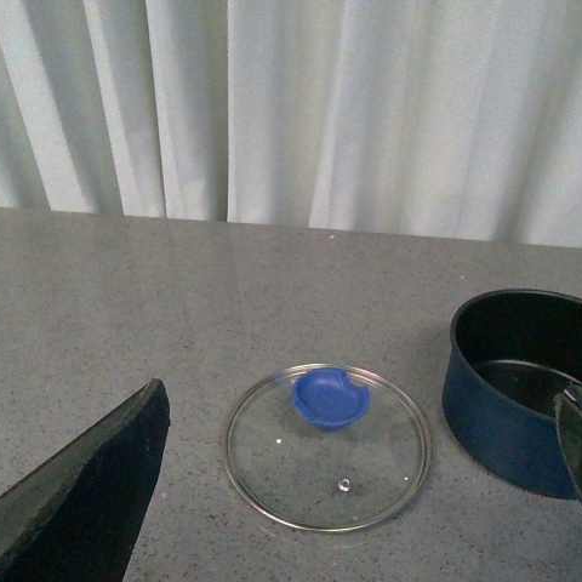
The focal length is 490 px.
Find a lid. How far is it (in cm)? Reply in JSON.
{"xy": [329, 449], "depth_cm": 39.2}
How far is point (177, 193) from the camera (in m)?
0.744
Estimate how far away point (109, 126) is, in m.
0.682
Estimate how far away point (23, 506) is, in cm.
6.5
